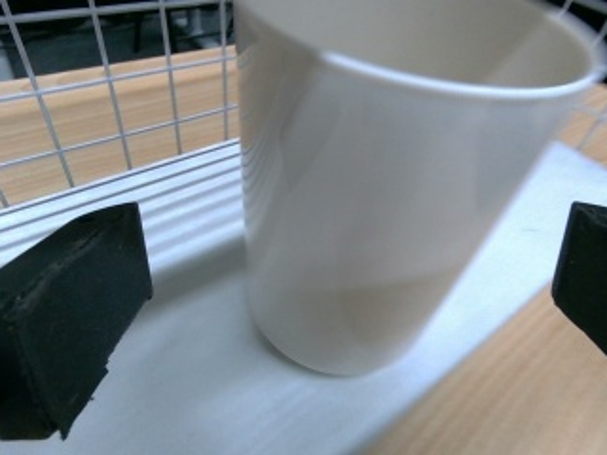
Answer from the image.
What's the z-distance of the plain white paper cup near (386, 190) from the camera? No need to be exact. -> About 7 cm.
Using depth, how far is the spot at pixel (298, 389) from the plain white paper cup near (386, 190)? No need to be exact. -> About 8 cm.
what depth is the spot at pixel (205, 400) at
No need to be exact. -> About 12 cm.
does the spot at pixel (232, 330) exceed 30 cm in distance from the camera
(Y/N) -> N.
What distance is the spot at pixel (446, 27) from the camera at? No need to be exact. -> About 11 cm.
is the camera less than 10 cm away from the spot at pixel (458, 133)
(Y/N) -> Y.
